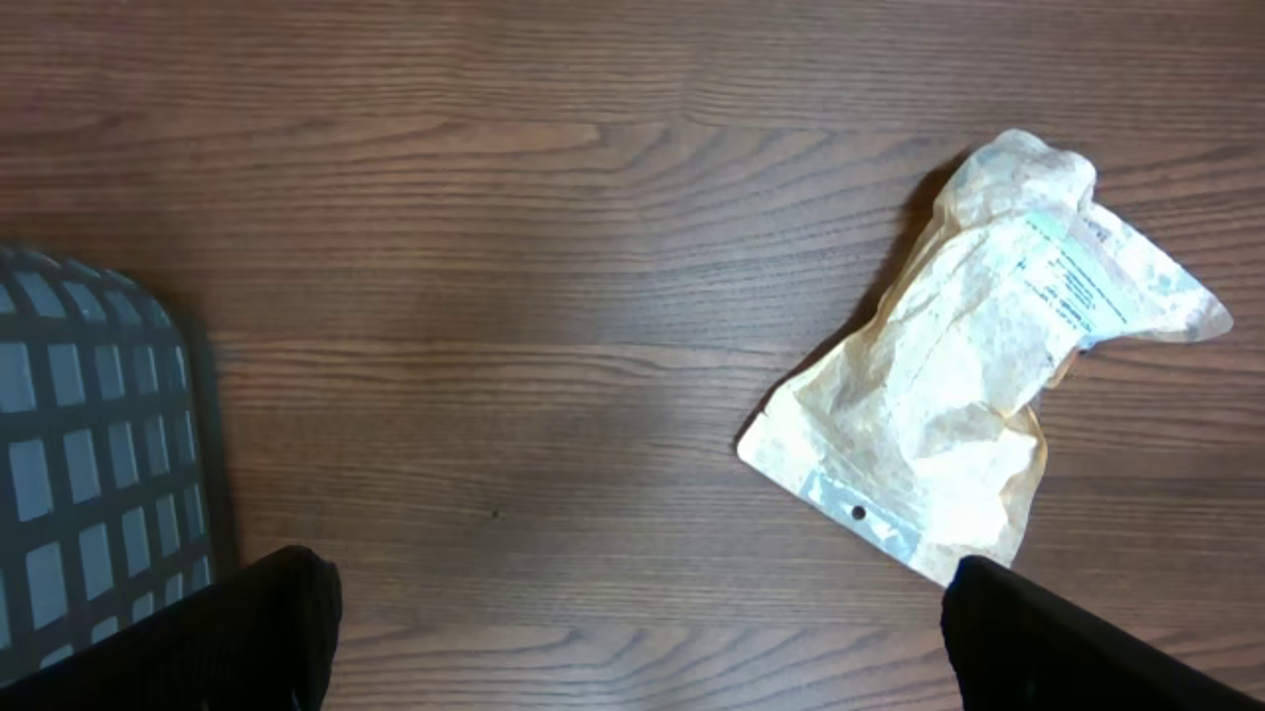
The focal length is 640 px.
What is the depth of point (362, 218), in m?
0.36
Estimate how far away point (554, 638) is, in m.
0.37
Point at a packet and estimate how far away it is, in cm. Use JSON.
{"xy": [894, 435], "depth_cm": 33.0}
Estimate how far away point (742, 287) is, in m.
0.36
